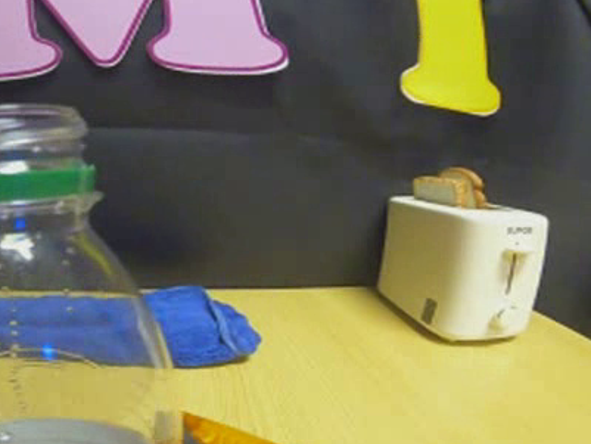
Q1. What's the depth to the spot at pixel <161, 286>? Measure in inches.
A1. 25.3 inches.

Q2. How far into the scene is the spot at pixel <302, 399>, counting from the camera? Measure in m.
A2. 0.370 metres.

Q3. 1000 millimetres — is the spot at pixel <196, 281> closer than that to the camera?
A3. Yes.

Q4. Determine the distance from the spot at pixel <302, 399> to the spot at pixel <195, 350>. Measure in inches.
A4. 4.6 inches.

